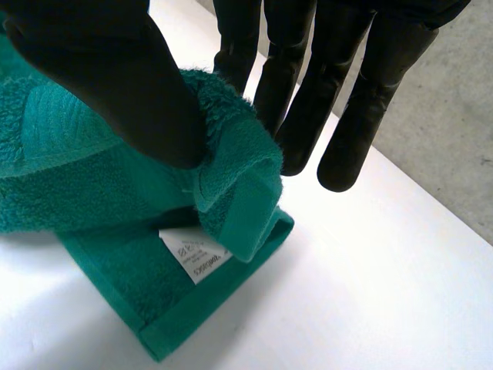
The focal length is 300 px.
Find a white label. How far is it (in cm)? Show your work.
Position in the image: (199, 254)
Endpoints: (181, 228), (213, 270)
Span in the image = √((213 − 181)² + (270 − 228)²) = 53 px
Real span ≈ 3.8 cm
Depth = focal length × real span / span in the image = 300 × 3.8 / 53 = 21.5 cm
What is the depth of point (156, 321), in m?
0.174
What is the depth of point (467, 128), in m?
0.542
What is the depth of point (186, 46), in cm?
51.3
